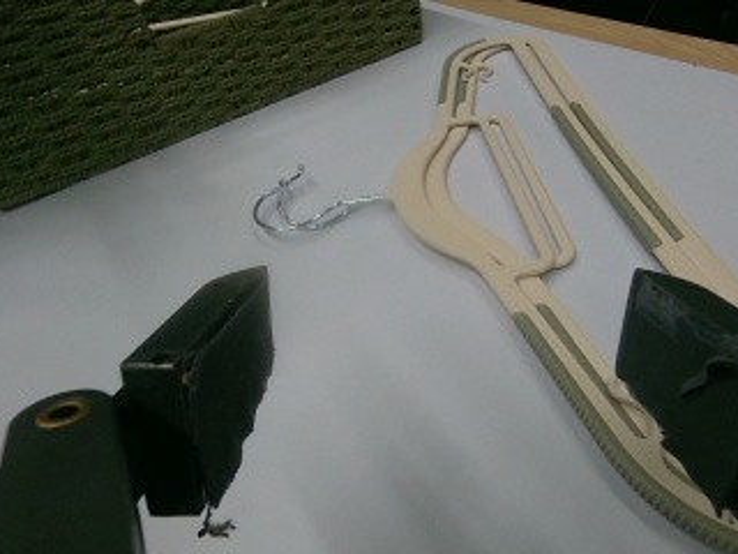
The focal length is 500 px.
Operator: In this picture, how far from the camera is point <224, 402>? Answer in a sentence.
Robot: The depth is 7.7 cm.
Operator: Who is nearer to the camera, point <522, 28> or point <665, 342>? Tell me briefly.
Robot: Closer: point <665, 342>
Operator: Give me the direct distance from point <665, 342> to point <245, 488>. Tell me briefly.
Robot: Roughly 15.5 cm.
Operator: What is the depth separation between point <245, 488> and point <324, 317>, the farther of the two? Tell me briefly.
Robot: 5.3 cm more distance.
Operator: Not the pixel distance, the real one: how far is point <130, 197> from point <522, 28>? Tell me briefly.
Robot: Estimated: 36.7 cm.
Operator: Does point <130, 197> fall at a range of less than 47 cm from the camera?
Robot: yes
Operator: Where along the depth axis is point <732, 135>, counting from the camera? Tell me briefly.
Robot: Depth: 28.5 cm.
